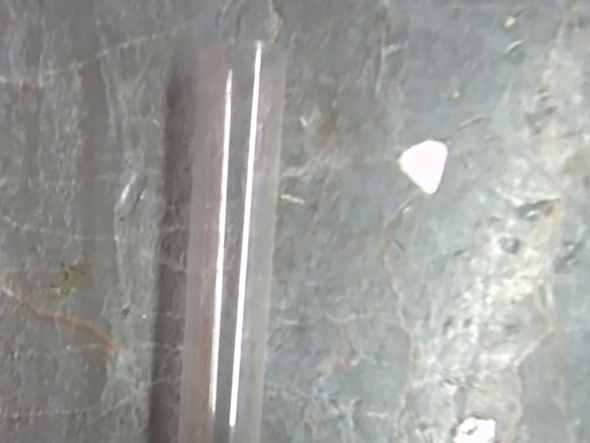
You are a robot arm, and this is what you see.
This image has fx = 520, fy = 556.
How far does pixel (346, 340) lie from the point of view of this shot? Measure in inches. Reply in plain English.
It's roughly 4.2 in from the lens.

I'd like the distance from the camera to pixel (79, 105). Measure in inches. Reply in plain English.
Looks like 3.9 in.

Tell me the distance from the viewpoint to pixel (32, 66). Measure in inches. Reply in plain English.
The camera is 3.9 in from pixel (32, 66).

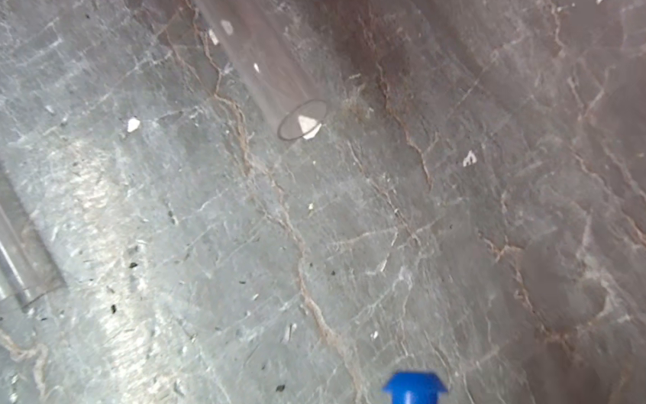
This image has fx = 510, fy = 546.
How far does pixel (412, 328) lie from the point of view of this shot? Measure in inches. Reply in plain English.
It's roughly 6.9 in from the lens.

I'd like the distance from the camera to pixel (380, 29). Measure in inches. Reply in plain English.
Looks like 7.6 in.

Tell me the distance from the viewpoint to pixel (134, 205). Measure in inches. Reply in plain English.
The camera is 7.7 in from pixel (134, 205).

